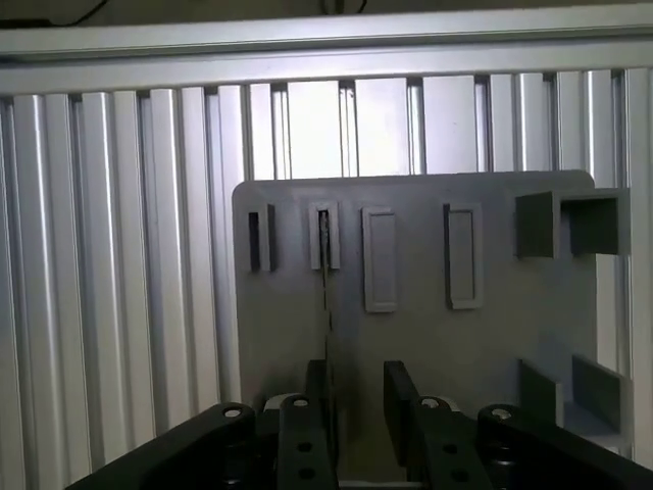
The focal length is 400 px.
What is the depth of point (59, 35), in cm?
23.3
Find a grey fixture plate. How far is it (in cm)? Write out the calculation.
Position in the image: (534, 316)
Endpoints: (238, 333), (595, 320)
Size in pixels = √((595 − 238)² + (333 − 320)²) = 357 px
Real size ≈ 20.7 cm
Distance = focal length × real size ÷ size in pixels = 400 × 20.7 ÷ 357 = 23.2 cm
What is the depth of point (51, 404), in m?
0.236
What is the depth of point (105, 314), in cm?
23.5
